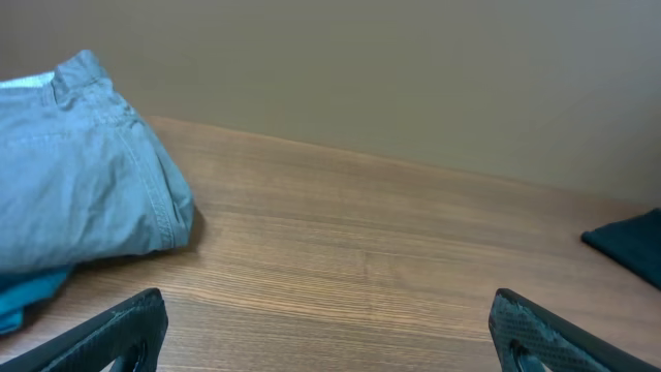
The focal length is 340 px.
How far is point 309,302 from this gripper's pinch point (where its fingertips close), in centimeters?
22.5

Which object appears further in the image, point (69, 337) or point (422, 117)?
point (422, 117)

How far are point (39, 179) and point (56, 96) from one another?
146 millimetres

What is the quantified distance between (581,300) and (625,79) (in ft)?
1.33

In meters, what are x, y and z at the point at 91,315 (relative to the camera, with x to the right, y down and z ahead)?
(-0.184, 0.098, 0.253)

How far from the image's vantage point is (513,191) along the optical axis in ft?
2.00

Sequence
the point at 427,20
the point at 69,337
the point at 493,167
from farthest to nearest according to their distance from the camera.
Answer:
the point at 493,167 → the point at 427,20 → the point at 69,337

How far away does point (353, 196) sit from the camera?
18.98 inches

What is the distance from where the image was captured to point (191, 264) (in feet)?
1.04

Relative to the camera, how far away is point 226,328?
0.27 meters

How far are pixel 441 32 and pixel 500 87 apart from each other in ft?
0.47

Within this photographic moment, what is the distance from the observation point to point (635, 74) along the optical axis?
552 millimetres

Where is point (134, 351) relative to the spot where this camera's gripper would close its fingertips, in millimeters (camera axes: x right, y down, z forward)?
(-48, 7, -13)

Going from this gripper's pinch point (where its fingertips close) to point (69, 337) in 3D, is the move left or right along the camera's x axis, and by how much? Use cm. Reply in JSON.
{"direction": "left", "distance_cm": 5.1}

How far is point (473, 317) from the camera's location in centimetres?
33.1

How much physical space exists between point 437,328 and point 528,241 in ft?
0.83

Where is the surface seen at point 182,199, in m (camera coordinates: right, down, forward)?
(-0.148, 0.013, 0.330)

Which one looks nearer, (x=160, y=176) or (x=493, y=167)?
(x=160, y=176)

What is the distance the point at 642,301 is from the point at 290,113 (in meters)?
0.56

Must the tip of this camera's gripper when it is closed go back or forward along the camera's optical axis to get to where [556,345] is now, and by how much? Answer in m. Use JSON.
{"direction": "back", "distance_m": 0.026}

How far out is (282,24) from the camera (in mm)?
505

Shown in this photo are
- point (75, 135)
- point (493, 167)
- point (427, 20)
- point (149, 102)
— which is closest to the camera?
point (75, 135)

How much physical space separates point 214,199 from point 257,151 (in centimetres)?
15.3

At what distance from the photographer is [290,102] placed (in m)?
0.57

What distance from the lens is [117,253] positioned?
10.74 inches

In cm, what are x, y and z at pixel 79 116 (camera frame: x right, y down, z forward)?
(-25.5, -7.1, 33.5)

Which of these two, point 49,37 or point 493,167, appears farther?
point 493,167
